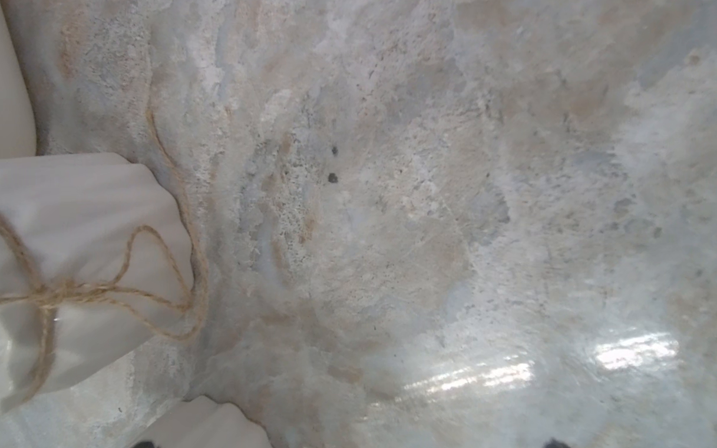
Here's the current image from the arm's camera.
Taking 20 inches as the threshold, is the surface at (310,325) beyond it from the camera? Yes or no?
no
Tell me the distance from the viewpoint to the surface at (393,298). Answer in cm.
Somewhere near 17.5 centimeters.
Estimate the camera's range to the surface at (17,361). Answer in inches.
Its depth is about 5.5 inches.
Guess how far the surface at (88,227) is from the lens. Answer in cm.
16.1 centimeters, roughly.
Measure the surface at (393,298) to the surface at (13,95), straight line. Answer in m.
0.221 meters or so.
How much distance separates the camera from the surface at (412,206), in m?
0.164 meters.
